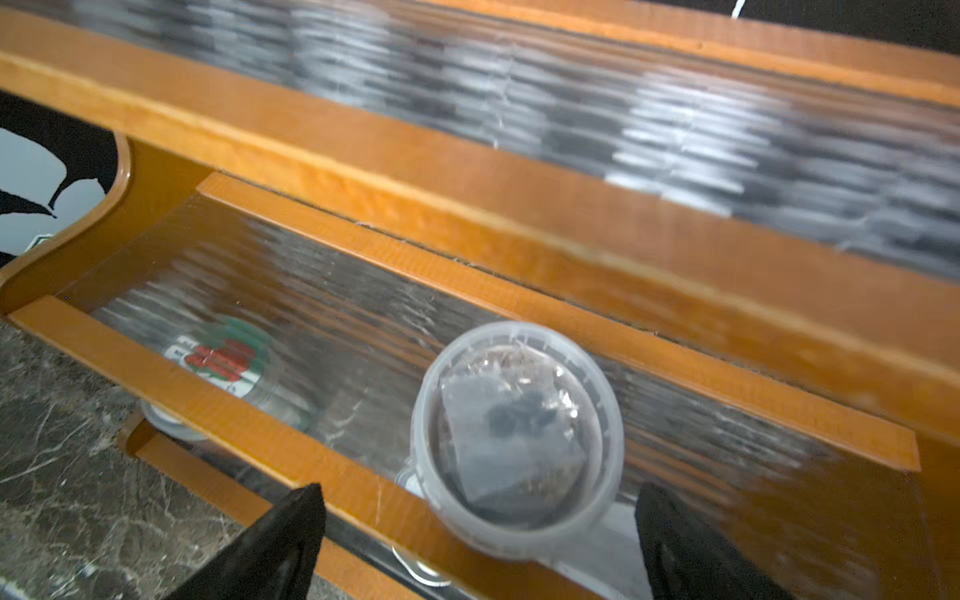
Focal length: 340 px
Shift the hand to face the white-lidded jar at (518, 423): how much over and up or down? Use a full sentence.
=> For the TCP to aim directly at the white-lidded jar at (518, 423), the required in-plane correction is 1.4 centimetres to the right and 0.5 centimetres up.
I need the approach-axis distance from the fingertips to the white-lidded jar at (518, 423). Use a full sentence.
=> Depth-wise, along the approach, the white-lidded jar at (518, 423) lies in front of the fingers by 2.2 centimetres.
